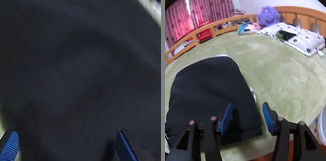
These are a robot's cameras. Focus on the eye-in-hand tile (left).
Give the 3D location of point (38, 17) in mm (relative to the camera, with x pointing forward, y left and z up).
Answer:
(190, 47, 73)

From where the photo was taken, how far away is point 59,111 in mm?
142

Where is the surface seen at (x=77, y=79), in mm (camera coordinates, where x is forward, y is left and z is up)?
(165, 3, 1)

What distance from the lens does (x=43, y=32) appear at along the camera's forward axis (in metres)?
0.18

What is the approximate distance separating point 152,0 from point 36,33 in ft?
2.32

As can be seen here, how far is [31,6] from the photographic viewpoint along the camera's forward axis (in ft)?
0.64

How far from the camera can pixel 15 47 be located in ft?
0.57

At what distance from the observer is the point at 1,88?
160mm

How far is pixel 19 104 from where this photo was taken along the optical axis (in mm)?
146

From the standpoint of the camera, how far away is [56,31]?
18.7 cm

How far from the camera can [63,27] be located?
0.629 ft

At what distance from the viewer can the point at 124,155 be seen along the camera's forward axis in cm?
9.5

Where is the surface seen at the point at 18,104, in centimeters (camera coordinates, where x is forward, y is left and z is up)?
(14.7, 5.3, -2.0)
